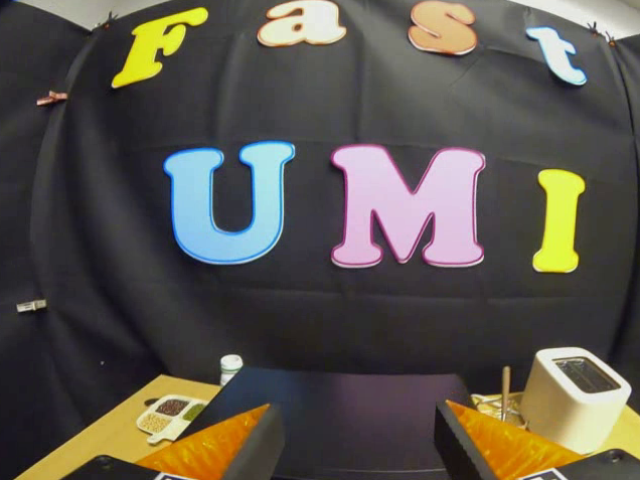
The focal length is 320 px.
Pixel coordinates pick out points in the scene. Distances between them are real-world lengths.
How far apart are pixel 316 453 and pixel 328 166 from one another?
0.620m

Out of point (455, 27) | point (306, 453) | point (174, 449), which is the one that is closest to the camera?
point (174, 449)

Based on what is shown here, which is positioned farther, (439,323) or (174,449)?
(439,323)

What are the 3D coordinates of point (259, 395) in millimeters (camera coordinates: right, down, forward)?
(-89, 237, 384)

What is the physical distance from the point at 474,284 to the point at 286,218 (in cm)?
46.8

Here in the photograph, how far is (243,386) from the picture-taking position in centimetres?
40.8

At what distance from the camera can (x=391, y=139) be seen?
0.686m

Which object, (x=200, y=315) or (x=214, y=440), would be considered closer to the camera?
(x=214, y=440)

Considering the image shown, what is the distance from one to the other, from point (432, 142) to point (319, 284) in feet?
1.482

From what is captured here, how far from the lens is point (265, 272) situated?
739mm

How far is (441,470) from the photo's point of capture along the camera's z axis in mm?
214

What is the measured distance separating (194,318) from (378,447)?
2.052ft

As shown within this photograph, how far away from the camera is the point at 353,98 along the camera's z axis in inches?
26.84

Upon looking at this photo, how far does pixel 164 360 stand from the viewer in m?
0.767

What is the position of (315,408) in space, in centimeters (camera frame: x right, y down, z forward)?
(-1.2, 23.9, 35.4)

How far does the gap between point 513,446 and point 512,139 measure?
2.562 feet

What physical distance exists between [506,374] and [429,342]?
24.7 cm

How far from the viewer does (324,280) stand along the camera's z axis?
2.386 feet

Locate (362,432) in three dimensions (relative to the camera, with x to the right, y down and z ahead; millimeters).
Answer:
(40, 243, 296)

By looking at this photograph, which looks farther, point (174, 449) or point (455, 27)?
point (455, 27)

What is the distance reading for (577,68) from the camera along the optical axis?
0.575 m

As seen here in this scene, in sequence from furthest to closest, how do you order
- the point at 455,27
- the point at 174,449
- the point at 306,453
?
the point at 455,27 → the point at 306,453 → the point at 174,449

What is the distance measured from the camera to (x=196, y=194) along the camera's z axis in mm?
732
